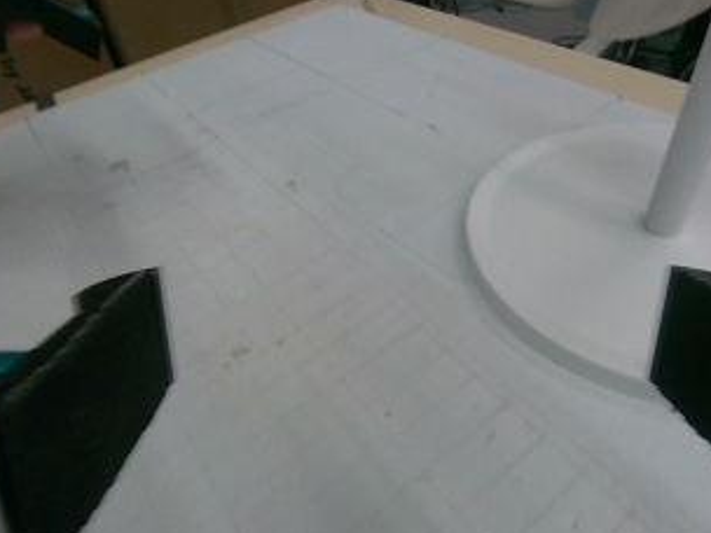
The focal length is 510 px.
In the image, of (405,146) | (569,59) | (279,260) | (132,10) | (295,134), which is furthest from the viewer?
(132,10)

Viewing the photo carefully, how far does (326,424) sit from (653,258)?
0.592 feet

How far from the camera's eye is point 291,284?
0.290 metres

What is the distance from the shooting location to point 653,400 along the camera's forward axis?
210 mm

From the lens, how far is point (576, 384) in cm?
22.3

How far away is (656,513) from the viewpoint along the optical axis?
183mm

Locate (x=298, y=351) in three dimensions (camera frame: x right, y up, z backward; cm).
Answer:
(-2.9, -4.3, -25.6)

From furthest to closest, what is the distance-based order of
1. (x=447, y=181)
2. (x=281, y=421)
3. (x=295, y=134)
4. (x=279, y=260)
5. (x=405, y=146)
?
(x=295, y=134)
(x=405, y=146)
(x=447, y=181)
(x=279, y=260)
(x=281, y=421)

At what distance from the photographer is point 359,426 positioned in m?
0.223

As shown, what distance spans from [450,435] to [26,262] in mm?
298

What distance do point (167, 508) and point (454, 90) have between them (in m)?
0.372

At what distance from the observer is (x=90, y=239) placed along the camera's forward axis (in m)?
0.347

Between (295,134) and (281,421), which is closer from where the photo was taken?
(281,421)

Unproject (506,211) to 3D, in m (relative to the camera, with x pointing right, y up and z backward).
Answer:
(0.087, 0.032, -0.294)

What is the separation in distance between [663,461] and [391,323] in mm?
128

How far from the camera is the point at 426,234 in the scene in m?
0.304

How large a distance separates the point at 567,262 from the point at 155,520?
223mm

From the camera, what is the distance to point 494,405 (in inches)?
8.70

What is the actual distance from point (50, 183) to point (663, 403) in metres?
0.444

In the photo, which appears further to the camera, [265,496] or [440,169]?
[440,169]

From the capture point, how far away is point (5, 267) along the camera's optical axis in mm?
338

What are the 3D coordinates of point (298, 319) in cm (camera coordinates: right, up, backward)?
(-3.0, -2.8, -27.1)

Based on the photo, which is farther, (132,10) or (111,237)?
(132,10)
